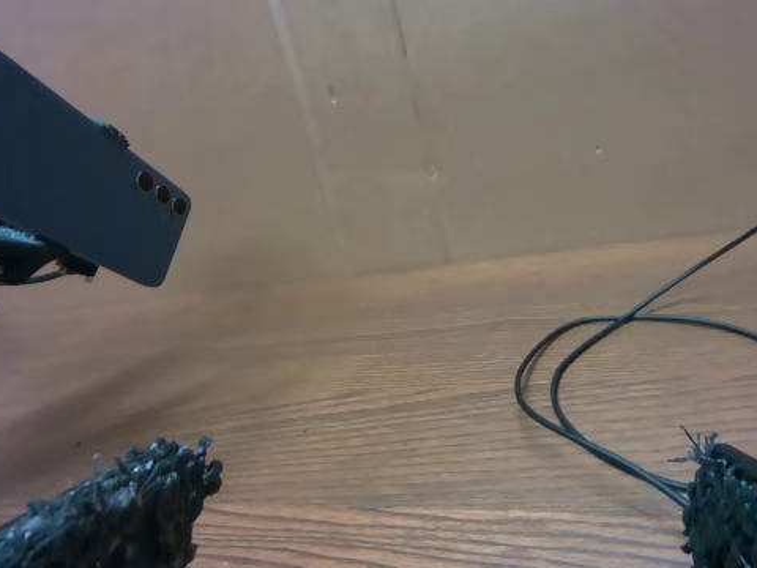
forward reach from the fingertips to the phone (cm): 21.2
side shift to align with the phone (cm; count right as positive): -22.8
